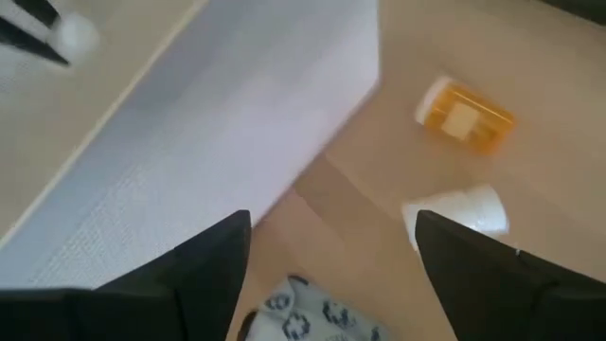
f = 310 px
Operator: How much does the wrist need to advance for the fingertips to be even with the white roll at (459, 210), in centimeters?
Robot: 11.5 centimeters
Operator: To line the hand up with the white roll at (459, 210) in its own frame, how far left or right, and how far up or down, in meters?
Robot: 0.107 meters right / 0.055 meters down
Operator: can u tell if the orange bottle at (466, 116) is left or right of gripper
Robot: right
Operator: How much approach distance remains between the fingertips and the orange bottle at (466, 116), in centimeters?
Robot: 16.8 centimeters
